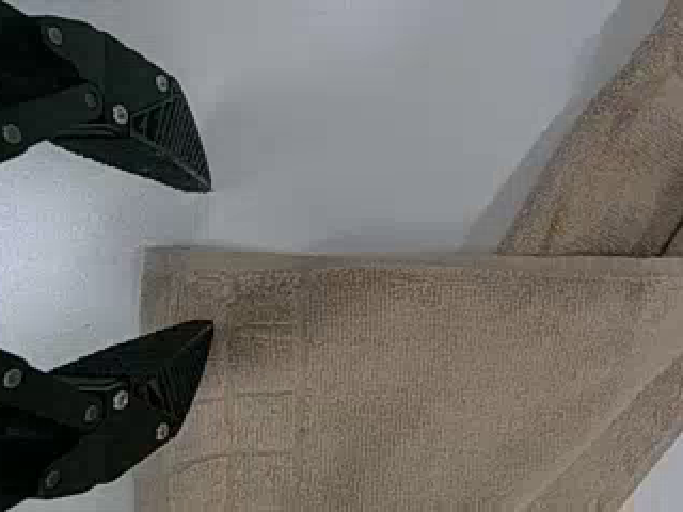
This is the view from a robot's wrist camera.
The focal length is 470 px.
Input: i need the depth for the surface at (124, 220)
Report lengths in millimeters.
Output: 200
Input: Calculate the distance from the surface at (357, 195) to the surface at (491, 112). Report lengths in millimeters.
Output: 75
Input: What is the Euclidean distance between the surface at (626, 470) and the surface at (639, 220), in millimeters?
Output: 131
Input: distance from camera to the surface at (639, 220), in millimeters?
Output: 214
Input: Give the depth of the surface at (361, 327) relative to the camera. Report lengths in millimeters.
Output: 199
